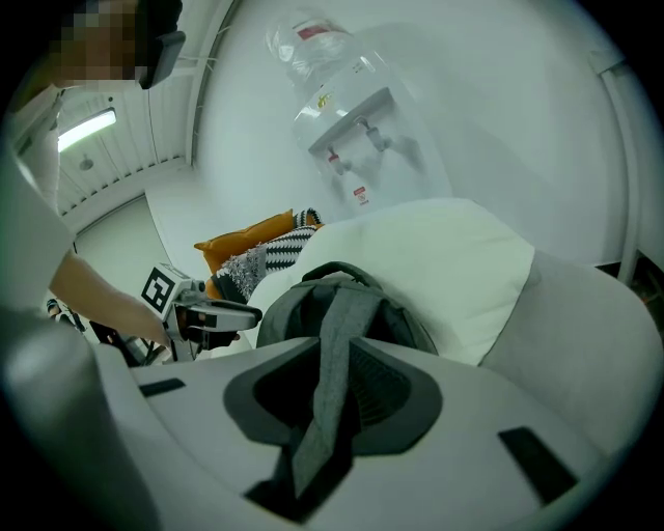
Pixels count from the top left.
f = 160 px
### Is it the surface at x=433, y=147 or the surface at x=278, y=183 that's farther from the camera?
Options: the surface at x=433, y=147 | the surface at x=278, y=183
the surface at x=278, y=183

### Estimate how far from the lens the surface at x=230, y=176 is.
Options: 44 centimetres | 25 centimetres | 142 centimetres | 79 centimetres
142 centimetres

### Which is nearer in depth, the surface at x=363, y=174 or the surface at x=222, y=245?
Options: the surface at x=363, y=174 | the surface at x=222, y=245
the surface at x=363, y=174

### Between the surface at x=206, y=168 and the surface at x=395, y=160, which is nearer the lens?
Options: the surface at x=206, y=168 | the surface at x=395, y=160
the surface at x=395, y=160

